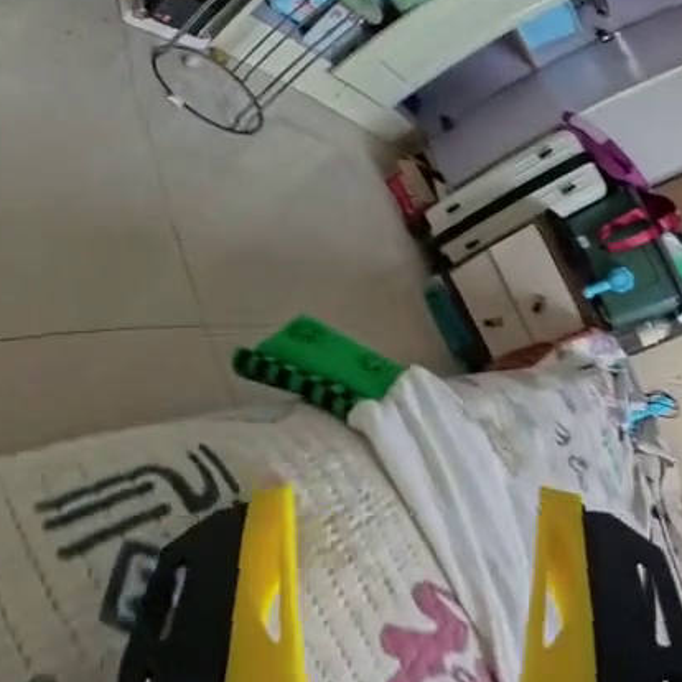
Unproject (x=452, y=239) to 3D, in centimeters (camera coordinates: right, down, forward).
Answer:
(48.4, -47.2, 207.9)

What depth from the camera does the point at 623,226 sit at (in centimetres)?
169.4

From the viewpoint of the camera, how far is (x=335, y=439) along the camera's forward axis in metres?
0.313

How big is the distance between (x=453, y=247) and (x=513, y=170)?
433mm

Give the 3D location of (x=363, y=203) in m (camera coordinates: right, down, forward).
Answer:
(0.080, -0.577, 1.948)

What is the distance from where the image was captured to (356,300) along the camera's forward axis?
152.4cm

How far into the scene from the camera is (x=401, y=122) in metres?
2.521

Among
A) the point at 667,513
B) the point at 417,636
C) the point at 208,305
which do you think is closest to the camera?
the point at 417,636

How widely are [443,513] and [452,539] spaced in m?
0.021

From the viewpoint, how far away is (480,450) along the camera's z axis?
42.6 cm

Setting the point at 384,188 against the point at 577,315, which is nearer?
the point at 577,315

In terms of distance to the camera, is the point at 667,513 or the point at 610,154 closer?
the point at 667,513

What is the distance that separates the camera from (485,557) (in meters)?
0.334

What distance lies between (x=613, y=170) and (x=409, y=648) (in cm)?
203.1

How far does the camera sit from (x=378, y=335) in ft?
4.953

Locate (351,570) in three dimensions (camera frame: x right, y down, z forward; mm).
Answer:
(3, 124, 232)

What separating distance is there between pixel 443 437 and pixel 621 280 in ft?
5.597

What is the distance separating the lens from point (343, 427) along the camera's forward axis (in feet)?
1.085

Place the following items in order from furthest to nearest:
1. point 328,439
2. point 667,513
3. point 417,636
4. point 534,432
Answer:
point 667,513, point 534,432, point 328,439, point 417,636

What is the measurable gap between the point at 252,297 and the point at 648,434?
151.1cm

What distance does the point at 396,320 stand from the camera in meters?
1.643

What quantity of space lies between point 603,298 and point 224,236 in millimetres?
1481
